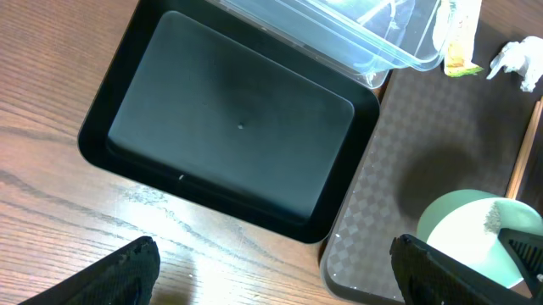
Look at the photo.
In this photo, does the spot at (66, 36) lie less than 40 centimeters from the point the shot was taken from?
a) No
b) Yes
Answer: b
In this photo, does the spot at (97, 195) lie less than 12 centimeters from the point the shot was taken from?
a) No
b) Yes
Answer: a
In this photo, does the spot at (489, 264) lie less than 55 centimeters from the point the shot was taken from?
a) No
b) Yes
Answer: b
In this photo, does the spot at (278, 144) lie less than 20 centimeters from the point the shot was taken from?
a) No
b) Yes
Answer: a
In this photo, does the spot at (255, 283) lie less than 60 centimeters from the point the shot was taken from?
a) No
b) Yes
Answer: b
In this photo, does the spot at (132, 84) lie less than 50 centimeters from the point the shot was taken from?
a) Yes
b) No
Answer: a
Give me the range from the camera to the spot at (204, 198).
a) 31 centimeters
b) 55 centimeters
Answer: a
